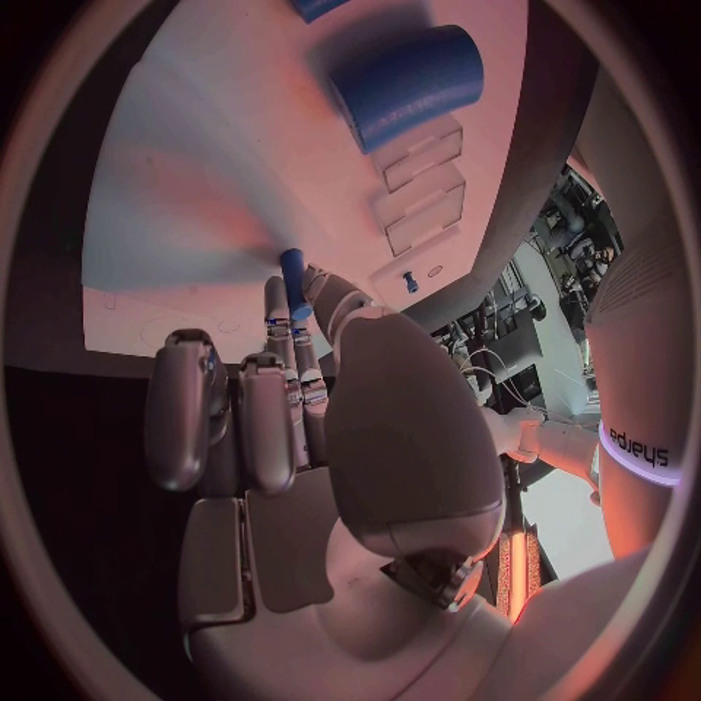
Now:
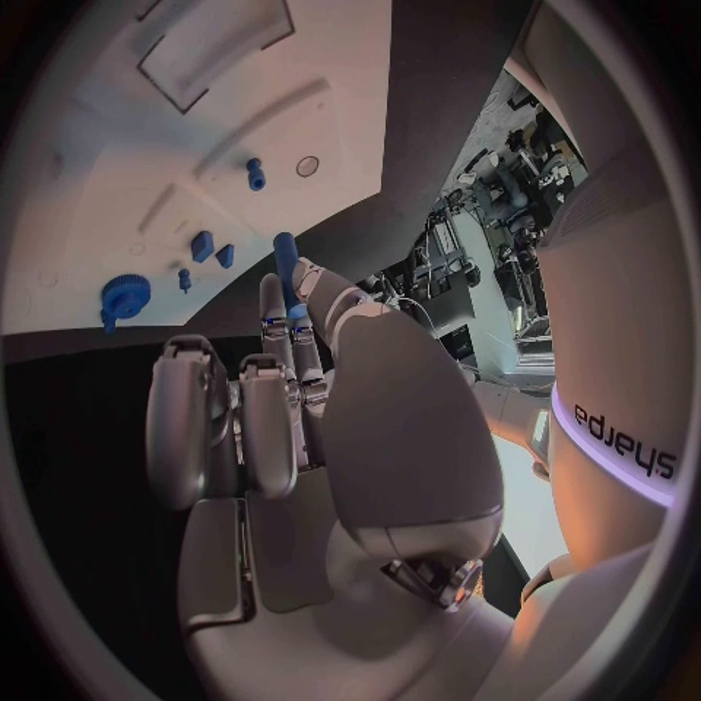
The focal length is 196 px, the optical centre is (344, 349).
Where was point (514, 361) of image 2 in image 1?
[584, 399]
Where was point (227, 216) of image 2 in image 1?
[376, 299]
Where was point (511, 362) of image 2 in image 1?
[581, 401]
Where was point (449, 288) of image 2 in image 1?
[515, 327]
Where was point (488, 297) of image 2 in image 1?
[554, 330]
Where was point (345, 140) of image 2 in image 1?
[456, 249]
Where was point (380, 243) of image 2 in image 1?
[461, 301]
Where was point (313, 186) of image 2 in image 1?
[431, 277]
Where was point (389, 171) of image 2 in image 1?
[477, 257]
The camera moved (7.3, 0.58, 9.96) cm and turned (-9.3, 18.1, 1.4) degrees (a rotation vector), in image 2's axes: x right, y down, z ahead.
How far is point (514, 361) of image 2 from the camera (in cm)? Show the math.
Same point in image 1: (584, 399)
Lens distortion: too large to triangulate
Estimated depth ≈ 273.9 cm
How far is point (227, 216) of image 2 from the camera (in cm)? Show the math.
Same point in image 1: (376, 299)
Lens distortion: too large to triangulate
Estimated depth ≈ 15.3 cm
